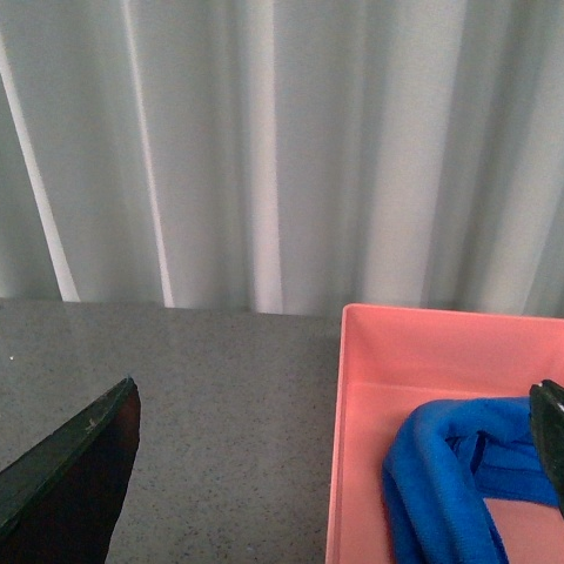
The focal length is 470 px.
TCP aim correction toward the towel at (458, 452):
Right: 131 mm, then down: 239 mm.
the towel along-axis offset from the jaw tips:
187 mm.
